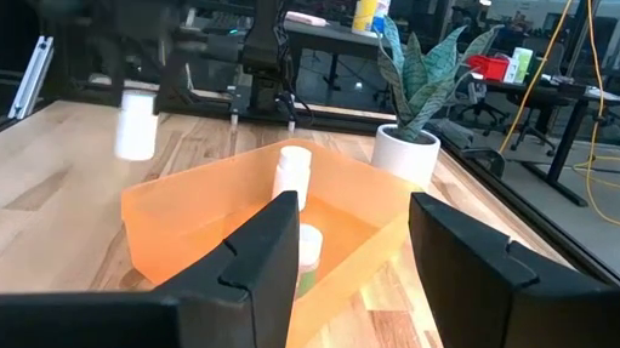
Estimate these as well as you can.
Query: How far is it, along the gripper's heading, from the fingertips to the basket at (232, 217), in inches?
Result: 10.9 inches
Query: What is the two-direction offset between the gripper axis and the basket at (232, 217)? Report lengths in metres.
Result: 0.108 metres left and 0.176 metres down
